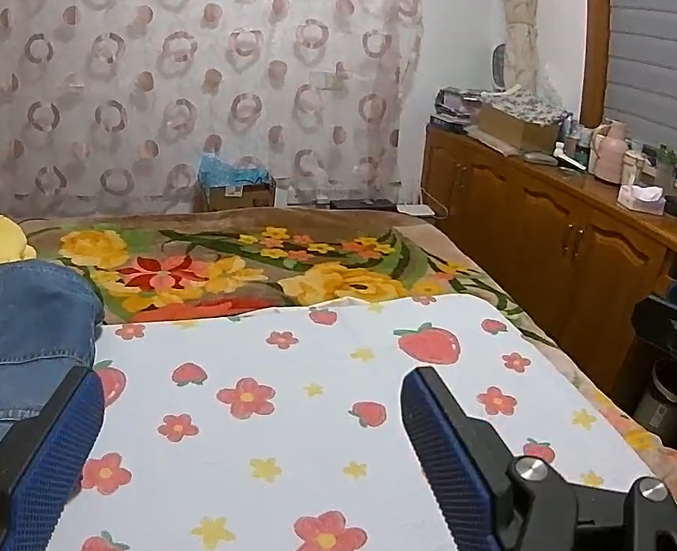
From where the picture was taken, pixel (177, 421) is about 37.6 centimetres away.
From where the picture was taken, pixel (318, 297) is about 114.1 centimetres away.
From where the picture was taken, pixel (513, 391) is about 47.0 centimetres away.
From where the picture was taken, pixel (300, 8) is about 189.5 centimetres away.
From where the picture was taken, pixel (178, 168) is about 204.5 centimetres away.
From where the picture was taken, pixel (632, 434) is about 78.9 centimetres away.
